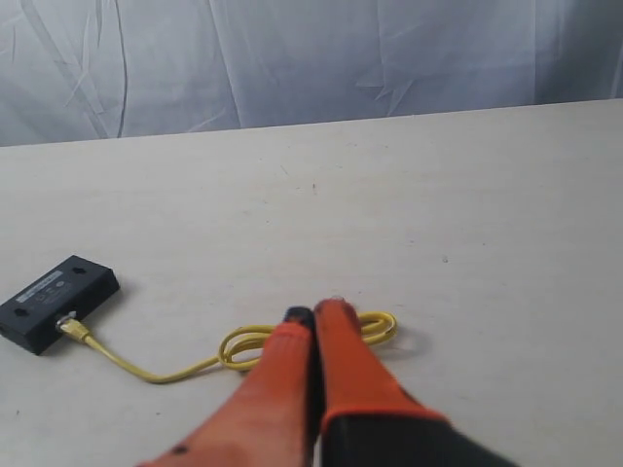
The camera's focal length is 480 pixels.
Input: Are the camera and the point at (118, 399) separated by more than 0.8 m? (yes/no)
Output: no
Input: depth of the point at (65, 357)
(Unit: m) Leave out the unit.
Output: 0.37
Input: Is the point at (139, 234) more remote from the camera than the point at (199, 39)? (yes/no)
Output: no
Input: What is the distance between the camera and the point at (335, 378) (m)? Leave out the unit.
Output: 0.08
